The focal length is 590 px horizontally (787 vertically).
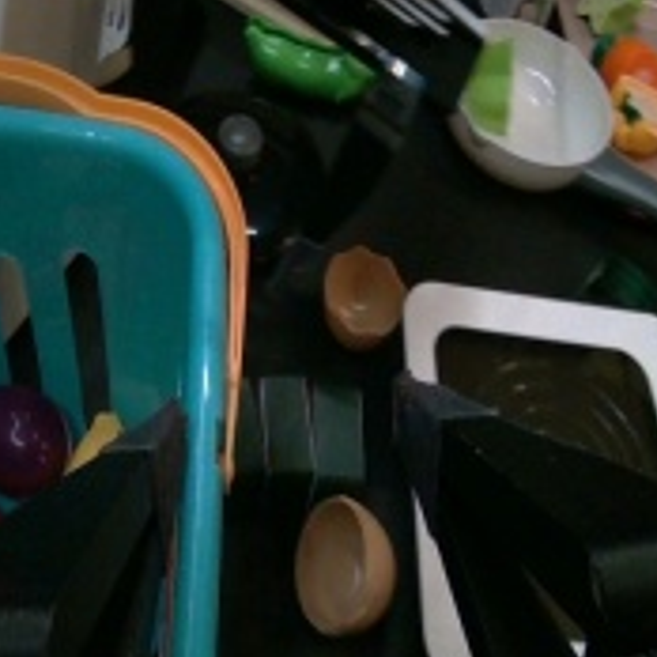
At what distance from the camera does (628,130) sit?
1.565 ft

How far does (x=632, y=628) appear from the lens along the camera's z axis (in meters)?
0.074

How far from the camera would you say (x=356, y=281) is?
0.356m

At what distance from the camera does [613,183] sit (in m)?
0.428
